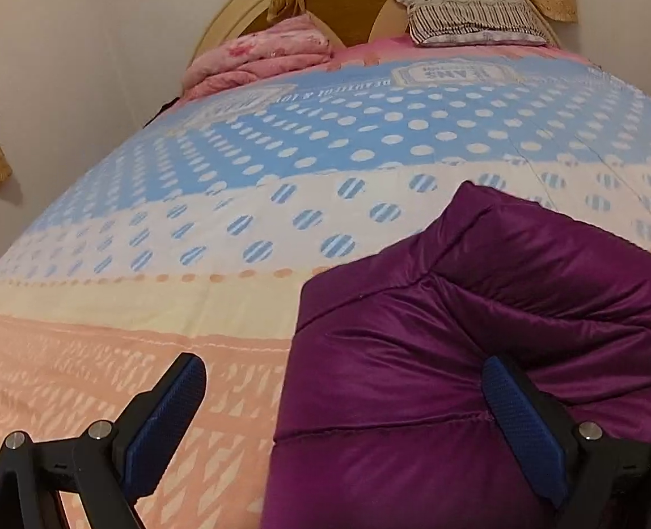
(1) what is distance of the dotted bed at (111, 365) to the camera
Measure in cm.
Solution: 23.9 cm.
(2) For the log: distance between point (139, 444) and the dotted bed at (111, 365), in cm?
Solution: 22.4 cm.
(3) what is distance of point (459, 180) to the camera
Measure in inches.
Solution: 12.9 in.
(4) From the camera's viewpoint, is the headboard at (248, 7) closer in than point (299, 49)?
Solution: No.
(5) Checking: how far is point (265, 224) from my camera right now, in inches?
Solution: 13.4 in.
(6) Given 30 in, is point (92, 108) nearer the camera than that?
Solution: No.
